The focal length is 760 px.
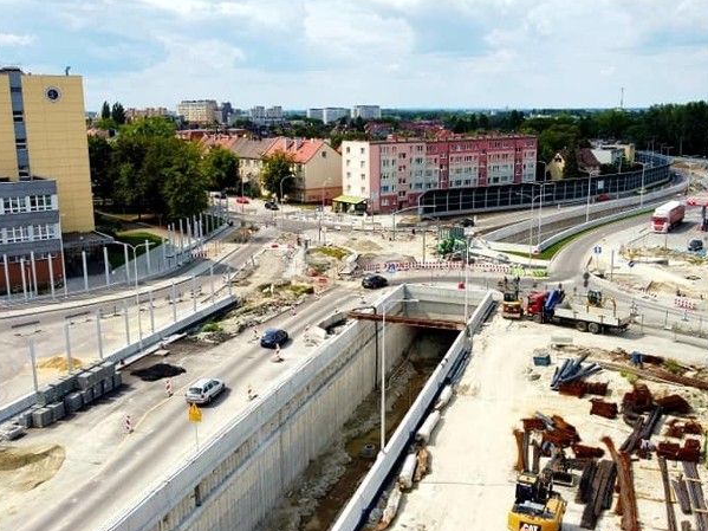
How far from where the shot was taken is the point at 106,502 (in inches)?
1160

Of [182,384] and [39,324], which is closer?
[182,384]

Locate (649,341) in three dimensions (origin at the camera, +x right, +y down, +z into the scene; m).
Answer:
(20.45, 5.25, 52.01)

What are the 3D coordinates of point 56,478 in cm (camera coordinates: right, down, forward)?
(-1237, 885, 3148)

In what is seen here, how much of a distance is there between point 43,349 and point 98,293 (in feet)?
49.9

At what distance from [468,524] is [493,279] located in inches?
1655

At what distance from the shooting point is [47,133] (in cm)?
7114

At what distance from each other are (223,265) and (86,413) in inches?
1552

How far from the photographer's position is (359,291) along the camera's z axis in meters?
64.7

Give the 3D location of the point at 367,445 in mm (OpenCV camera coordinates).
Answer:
(785, 10808, 45280)

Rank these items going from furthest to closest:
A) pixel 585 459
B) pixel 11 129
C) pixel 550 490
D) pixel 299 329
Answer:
pixel 11 129, pixel 299 329, pixel 585 459, pixel 550 490

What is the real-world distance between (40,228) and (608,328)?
46.2m

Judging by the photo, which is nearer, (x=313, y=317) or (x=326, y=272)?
(x=313, y=317)

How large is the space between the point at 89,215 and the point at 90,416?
41.1 meters

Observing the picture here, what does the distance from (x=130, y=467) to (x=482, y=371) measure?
22623mm

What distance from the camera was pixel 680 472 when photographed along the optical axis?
110 feet

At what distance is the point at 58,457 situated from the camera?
33.3 m

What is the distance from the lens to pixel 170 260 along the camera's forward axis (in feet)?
248

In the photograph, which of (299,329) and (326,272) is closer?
(299,329)

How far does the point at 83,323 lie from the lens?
53812mm

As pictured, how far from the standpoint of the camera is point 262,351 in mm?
48020

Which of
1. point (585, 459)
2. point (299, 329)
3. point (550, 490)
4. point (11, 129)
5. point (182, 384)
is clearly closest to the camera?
point (550, 490)

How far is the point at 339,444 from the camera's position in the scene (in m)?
46.2
